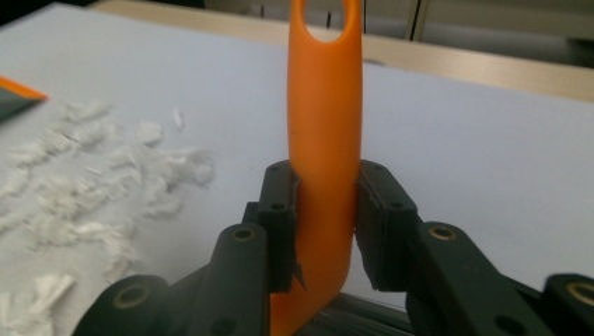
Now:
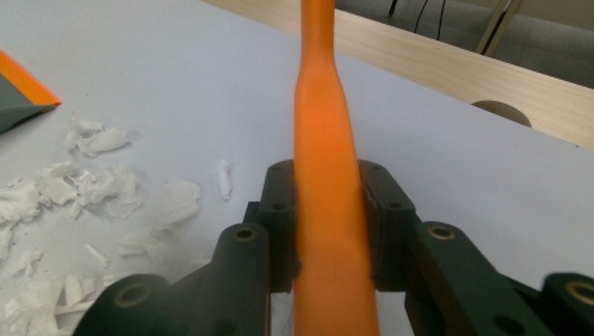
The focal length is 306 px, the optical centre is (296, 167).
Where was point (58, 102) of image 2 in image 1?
[45, 97]
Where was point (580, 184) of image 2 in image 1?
[408, 90]
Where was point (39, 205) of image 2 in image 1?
[45, 154]
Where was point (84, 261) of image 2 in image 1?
[84, 177]
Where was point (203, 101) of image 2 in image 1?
[159, 82]
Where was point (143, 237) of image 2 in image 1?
[125, 158]
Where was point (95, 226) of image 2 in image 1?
[89, 158]
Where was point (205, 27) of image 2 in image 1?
[155, 38]
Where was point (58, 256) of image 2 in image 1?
[65, 178]
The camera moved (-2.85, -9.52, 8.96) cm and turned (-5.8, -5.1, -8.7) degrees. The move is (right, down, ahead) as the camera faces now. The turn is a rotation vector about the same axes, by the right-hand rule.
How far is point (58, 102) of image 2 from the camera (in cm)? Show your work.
In image 1: (45, 97)
Lens distortion: small
Without the rotation = (45, 97) rotated by (5.8, 5.1, 8.7) degrees = (95, 35)
Parallax in y = 35 − 102 = -67 px
Pixels from centre = 35 − 167 = -132 px
Depth = (focal length × move down − pixels from centre × move ahead) / parallax = (306 × (-9.52) − (-132) × 8.96) / (-67) = (-2913.12 − (-1182.72)) / (-67) = -1730.4 / (-67) = 25.8 cm
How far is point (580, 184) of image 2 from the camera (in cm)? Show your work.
In image 1: (408, 90)
Lens distortion: small
Without the rotation = (408, 90) rotated by (5.8, 5.1, 8.7) degrees = (458, 74)
Parallax in x = 458 − 580 = -122 px
Pixels from centre = 458 − 296 = 162 px
Depth = (focal length × move right − pixels from centre × move ahead) / parallax = (306 × (-2.85) − 162 × 8.96) / (-122) = (-872.1 − 1451.52) / (-122) = -2323.62 / (-122) = 19.0 cm
